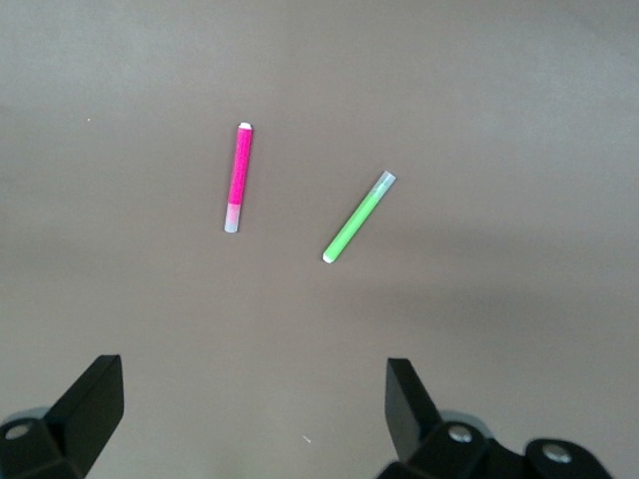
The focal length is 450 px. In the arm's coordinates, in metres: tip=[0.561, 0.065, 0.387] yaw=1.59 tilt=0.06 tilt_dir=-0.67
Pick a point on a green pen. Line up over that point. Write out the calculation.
Green pen: pixel (387, 178)
Going straight down, the gripper lands at: (289, 202)
Error right in the picture ≈ 0.117 m
Error up in the picture ≈ 0.030 m
Picture right, in the arm's axes = (cos(yaw), sin(yaw)) = (cos(1.59), sin(1.59)) = (-0.019, 1.000)
Picture up, in the arm's axes = (-sin(yaw), cos(yaw)) = (-1.000, -0.019)
Move = error right · picture right + error up · picture up = 0.117 · (-0.019, 1.000) + 0.030 · (-1.000, -0.019) = (-0.032, 0.116) m
New position = tip + move = (0.561, 0.065) + (-0.032, 0.116) = (0.529, 0.181) m
Length of the move = √((-0.032)² + 0.116²) = 0.120 m
Lined up to begin with (within 0.02 m)? 0.120 ≥ 0.02, so no
